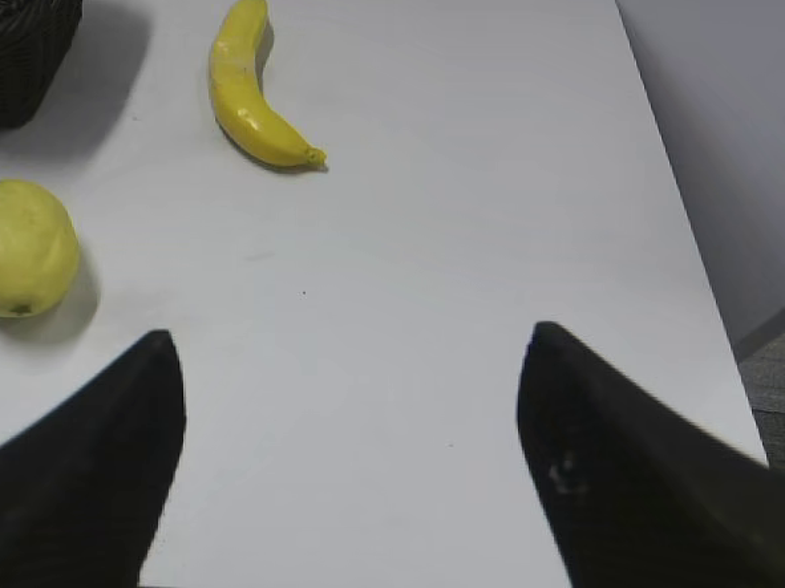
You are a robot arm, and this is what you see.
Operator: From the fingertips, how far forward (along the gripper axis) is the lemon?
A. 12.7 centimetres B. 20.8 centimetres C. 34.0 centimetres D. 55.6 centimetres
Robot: B. 20.8 centimetres
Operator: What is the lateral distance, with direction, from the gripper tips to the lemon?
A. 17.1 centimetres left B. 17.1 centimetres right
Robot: A. 17.1 centimetres left
